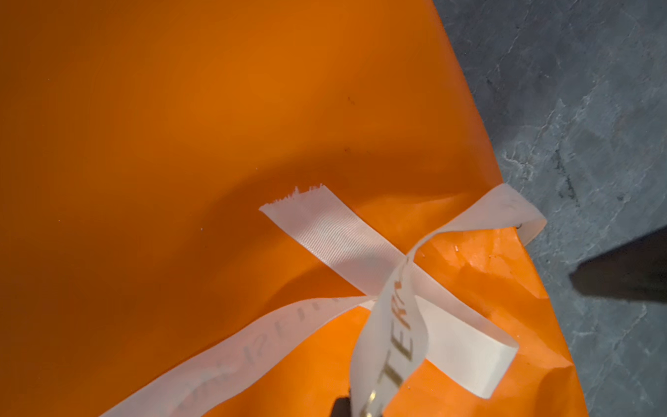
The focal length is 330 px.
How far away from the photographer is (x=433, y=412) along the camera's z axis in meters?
0.150

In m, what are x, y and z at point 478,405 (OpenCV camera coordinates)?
(0.070, 0.088, 0.153)

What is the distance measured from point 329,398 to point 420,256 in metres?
0.073

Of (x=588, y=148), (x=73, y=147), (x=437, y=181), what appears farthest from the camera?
(x=588, y=148)

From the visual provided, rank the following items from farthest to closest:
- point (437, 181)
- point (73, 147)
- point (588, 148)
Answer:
point (588, 148) → point (437, 181) → point (73, 147)

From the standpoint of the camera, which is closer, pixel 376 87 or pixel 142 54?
pixel 142 54

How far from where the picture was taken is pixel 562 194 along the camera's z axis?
19.5 centimetres

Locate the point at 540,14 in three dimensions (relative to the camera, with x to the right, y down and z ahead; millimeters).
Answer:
(123, -107, 197)

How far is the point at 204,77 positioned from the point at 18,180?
7.2cm

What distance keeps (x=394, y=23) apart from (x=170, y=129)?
101 millimetres

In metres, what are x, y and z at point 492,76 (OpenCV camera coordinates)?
(0.092, -0.070, 0.192)

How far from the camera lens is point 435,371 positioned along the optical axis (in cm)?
15.3

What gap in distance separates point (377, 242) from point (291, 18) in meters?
0.094

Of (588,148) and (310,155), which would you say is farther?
(588,148)

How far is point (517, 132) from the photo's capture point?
19.2cm

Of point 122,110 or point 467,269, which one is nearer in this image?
point 122,110

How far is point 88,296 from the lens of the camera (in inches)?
5.12

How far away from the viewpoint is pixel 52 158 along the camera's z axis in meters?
0.124

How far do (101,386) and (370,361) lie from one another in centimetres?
11.4

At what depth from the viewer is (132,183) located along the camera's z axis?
0.430 feet

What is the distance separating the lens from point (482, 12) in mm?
192

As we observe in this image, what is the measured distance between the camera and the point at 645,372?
199 millimetres

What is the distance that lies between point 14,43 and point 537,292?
23.3cm
